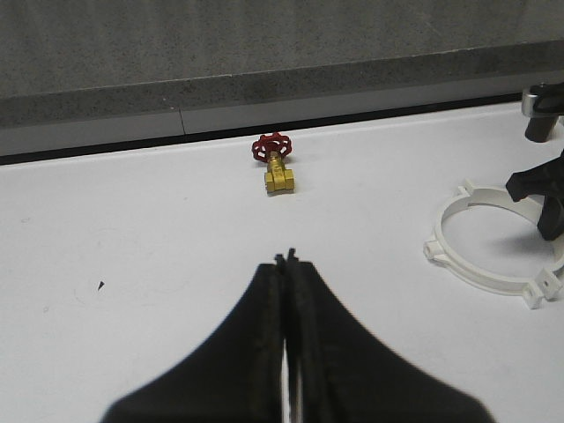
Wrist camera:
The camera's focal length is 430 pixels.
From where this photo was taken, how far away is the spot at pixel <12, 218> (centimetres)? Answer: 50.9 cm
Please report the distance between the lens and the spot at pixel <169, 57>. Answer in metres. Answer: 0.590 m
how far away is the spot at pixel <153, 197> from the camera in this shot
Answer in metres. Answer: 0.526 m
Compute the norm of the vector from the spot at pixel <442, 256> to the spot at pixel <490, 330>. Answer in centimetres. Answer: 7.8 cm
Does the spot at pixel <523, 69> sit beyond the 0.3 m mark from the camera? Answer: yep
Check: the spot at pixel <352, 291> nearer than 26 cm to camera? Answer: nope
